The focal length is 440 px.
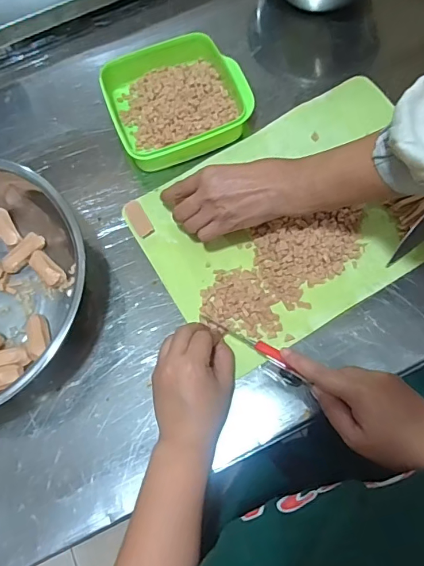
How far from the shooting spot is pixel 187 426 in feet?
1.245

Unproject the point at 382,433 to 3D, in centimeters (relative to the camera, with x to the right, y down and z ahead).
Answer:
(13.2, 11.6, 34.2)

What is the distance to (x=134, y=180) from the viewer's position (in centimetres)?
52.4

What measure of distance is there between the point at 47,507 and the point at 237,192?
341 millimetres

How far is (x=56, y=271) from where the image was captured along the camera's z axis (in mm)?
472

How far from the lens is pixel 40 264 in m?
0.476

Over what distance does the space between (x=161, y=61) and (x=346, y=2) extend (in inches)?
10.64

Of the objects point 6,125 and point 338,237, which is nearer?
point 338,237

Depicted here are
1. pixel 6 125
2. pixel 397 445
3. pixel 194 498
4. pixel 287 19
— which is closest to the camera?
pixel 397 445

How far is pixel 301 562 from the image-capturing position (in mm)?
264

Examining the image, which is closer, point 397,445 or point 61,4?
point 397,445

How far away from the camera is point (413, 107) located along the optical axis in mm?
313

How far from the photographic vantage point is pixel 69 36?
0.604 meters

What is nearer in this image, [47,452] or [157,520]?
[157,520]

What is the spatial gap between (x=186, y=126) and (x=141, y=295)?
206 millimetres

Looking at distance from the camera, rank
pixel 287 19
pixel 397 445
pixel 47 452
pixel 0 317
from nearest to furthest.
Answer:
pixel 397 445 < pixel 47 452 < pixel 0 317 < pixel 287 19

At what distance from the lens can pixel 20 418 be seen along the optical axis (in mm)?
444

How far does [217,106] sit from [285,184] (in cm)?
18.7

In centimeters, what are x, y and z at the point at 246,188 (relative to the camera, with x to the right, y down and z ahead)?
(3.2, -8.9, 41.7)

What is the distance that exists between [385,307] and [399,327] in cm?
2.4

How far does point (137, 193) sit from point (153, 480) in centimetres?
30.9

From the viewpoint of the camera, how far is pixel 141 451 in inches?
16.76

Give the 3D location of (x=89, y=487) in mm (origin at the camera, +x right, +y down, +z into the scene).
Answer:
(-115, 191, 416)
